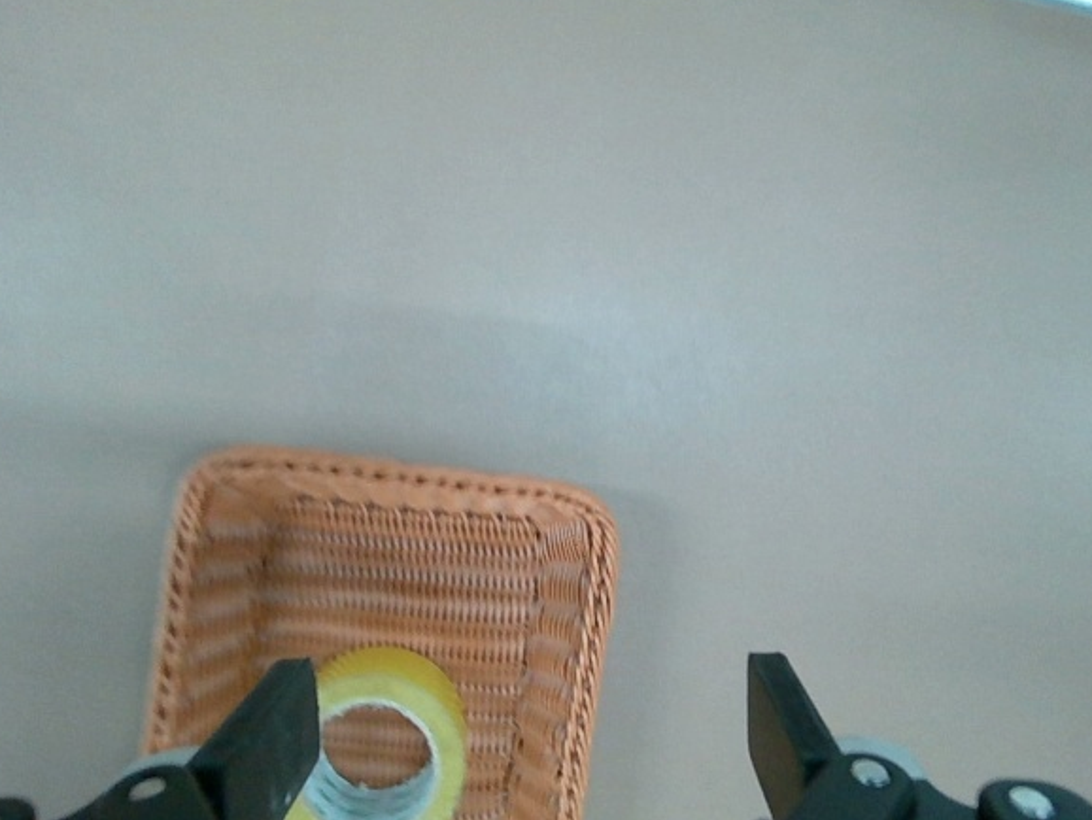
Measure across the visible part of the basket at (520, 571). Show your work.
Physical size ≈ 24.3 cm
Edge pixels: (160, 619), (599, 680)
Size in the image = √((599 - 160)² + (680 - 619)²) = 443 px
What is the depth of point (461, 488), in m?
0.413
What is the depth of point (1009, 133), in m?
0.510
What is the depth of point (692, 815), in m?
0.489
